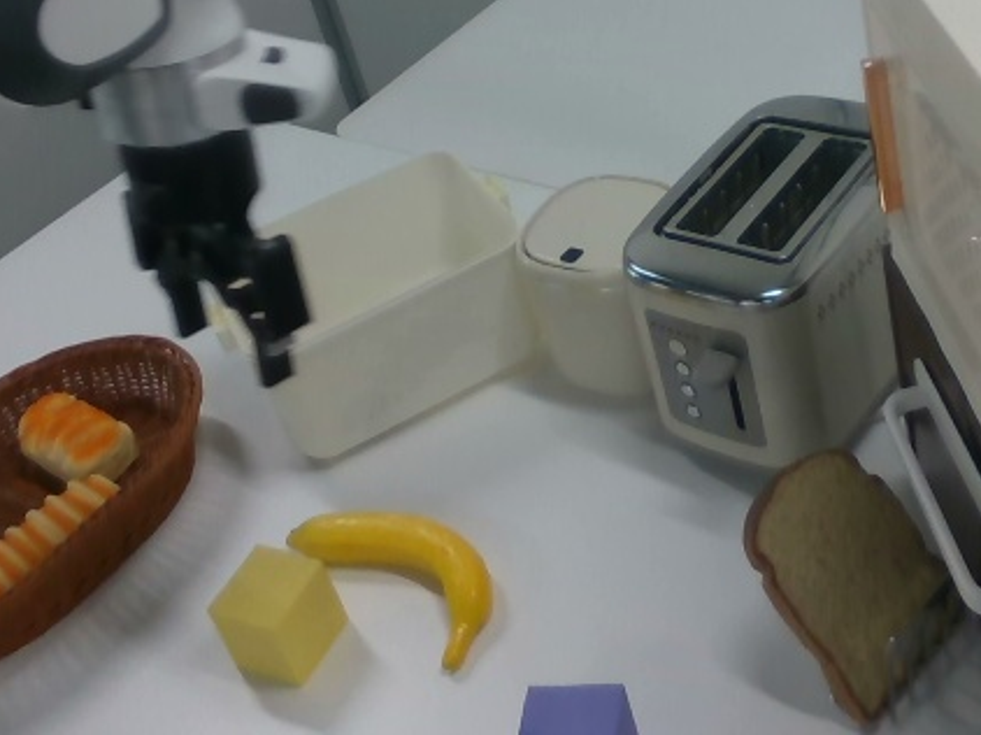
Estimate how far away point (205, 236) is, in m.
0.831
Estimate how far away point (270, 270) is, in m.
0.807
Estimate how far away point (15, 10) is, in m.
0.653
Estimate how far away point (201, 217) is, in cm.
80.6
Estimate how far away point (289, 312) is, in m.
0.830
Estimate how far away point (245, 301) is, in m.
0.833
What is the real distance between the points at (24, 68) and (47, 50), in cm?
1.4
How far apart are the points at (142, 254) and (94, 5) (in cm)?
26.1
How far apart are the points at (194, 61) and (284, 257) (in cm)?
12.6
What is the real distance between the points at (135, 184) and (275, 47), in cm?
11.2
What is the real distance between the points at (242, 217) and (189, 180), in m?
0.042
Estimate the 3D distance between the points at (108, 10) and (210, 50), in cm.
8.6
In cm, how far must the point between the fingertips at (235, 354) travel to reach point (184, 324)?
4.5
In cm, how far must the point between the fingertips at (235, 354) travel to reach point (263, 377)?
4.9
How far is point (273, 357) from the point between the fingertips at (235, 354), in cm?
6.2
